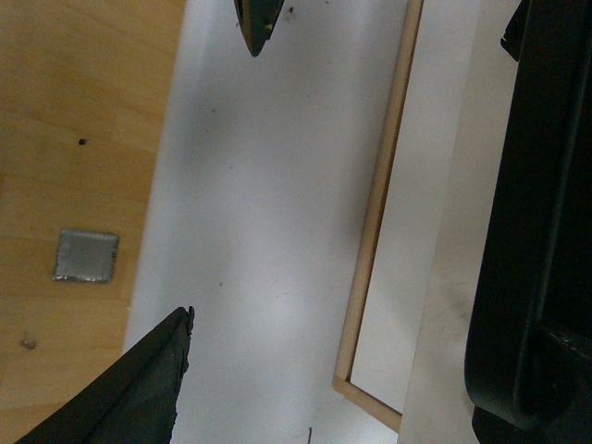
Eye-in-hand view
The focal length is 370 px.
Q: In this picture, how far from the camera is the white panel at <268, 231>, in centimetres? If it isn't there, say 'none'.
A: 25.8 centimeters
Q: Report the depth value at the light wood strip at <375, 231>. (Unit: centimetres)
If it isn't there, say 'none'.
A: 30.6 centimeters
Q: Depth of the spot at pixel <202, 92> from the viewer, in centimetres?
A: 22.3 centimeters
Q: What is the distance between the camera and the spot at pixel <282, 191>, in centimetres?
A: 26.2 centimeters
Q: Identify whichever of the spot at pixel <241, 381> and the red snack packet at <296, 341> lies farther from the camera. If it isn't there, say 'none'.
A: none
